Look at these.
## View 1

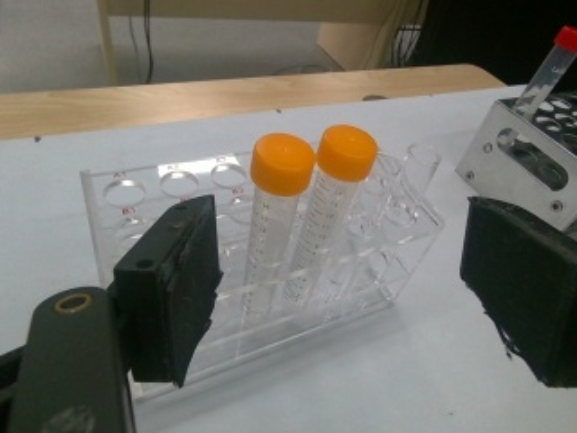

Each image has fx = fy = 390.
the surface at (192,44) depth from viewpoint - 2.04m
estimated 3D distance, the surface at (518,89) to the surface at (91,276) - 0.55m
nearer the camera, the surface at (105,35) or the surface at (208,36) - the surface at (105,35)
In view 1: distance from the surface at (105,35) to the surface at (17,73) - 0.50m
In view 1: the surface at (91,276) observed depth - 0.22m
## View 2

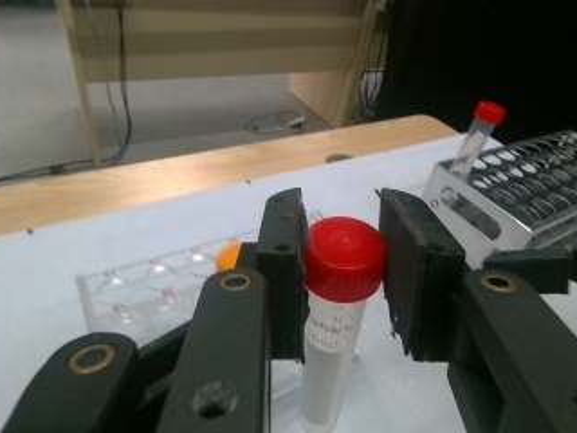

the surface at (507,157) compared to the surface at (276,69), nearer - the surface at (507,157)
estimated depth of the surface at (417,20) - 1.35m
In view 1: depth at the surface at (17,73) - 1.58m
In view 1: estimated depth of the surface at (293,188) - 0.13m
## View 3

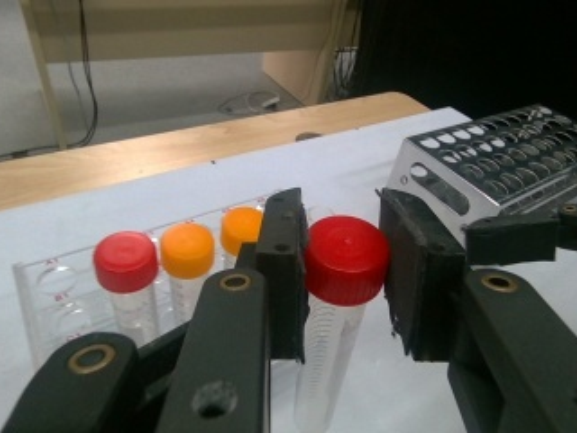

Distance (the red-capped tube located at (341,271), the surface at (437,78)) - 1.37m
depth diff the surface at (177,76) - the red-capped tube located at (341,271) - 2.08m
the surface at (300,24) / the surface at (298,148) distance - 1.44m
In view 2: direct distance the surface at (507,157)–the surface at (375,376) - 0.26m
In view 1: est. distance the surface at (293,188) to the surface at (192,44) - 2.17m
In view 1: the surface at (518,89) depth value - 0.52m
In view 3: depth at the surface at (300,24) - 1.67m
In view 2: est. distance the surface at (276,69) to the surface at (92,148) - 0.81m
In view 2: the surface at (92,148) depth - 1.53m
